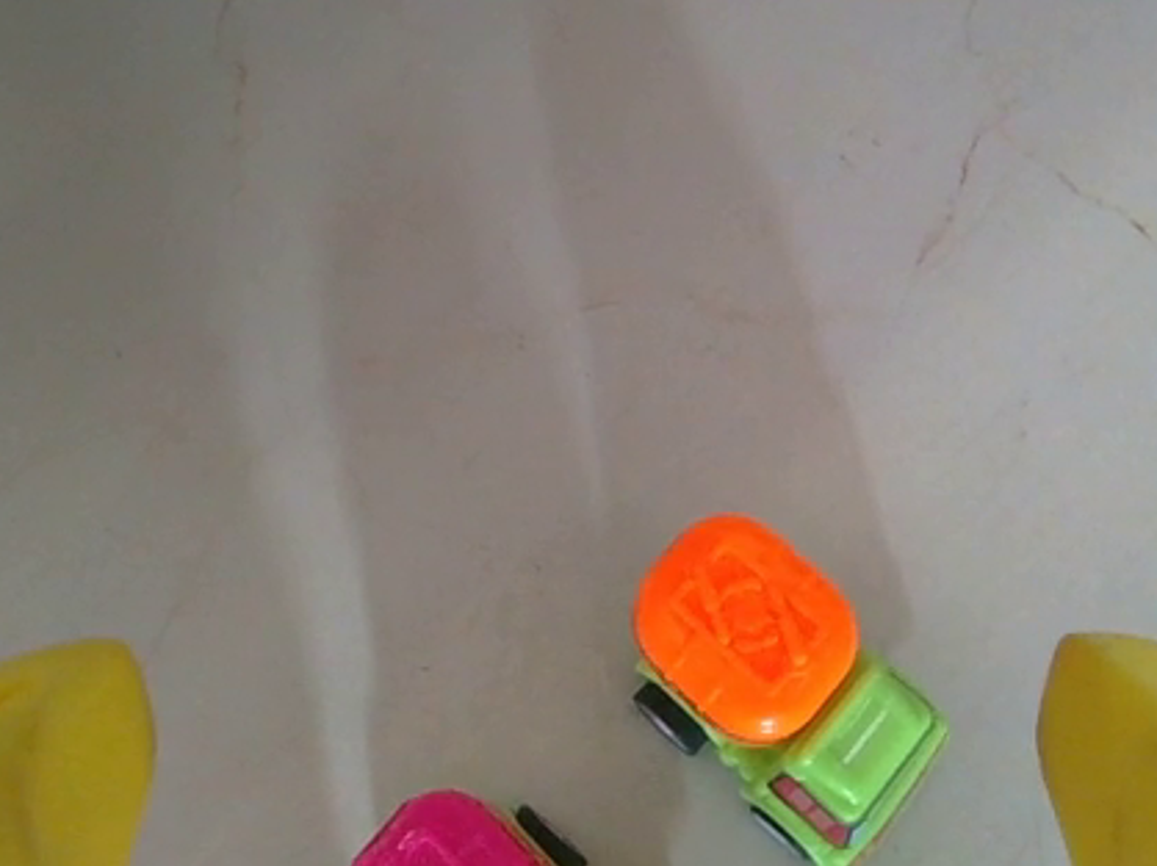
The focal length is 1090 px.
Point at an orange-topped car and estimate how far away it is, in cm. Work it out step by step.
Position in the image: (759, 670)
Edge pixels: (652, 570), (903, 803)
Span in pixels = √((903 − 652)² + (803 − 570)²) = 342 px
Actual span ≈ 4.8 cm
Depth = focal length × actual span / span in pixels = 1090 × 4.8 / 342 = 15.3 cm
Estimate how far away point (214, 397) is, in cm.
20.5
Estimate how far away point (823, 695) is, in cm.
14.5
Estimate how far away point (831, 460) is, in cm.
19.4
